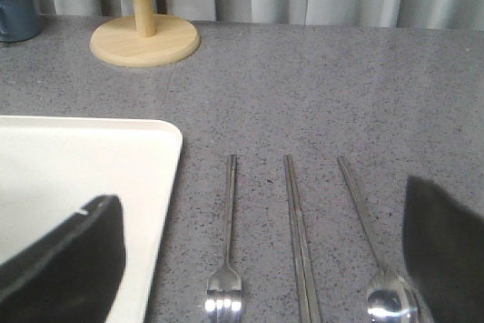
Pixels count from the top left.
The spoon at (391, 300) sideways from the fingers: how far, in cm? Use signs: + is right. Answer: +9
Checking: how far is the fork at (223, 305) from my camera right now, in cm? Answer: 31
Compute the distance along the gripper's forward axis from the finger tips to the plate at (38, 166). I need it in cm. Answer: 27
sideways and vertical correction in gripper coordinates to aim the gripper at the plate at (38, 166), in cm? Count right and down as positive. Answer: [-21, +13]
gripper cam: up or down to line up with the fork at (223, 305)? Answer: down
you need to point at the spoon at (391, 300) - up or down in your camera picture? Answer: down
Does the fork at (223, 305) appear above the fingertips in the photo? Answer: no
